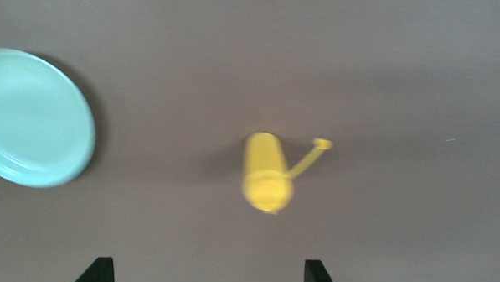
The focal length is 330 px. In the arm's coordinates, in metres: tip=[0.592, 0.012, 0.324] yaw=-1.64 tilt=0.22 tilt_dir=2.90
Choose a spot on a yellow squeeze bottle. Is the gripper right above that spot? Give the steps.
Yellow squeeze bottle: at (265, 173)
Spot straight below the gripper: (232, 116)
Gap right in the image ≈ 0.040 m
Gap up in the image ≈ -0.030 m
Image right, in the arm's axes = (cos(yaw), sin(yaw)) = (cos(-1.64), sin(-1.64)) = (-0.069, -0.998)
Image up, in the arm's axes = (-sin(yaw), cos(yaw)) = (0.998, -0.069)
Move = gap right · image right + gap up · image up = 0.040 · (-0.069, -0.998) + (-0.030) · (0.998, -0.069) = (-0.033, -0.038) m
New position = tip + move = (0.592, 0.012) + (-0.033, -0.038) = (0.559, -0.026) m
Distance to move = √((-0.033)² + (-0.038)²) = 0.050 m
Lined up (within 0.02 m)? 0.050 ≥ 0.02, so no
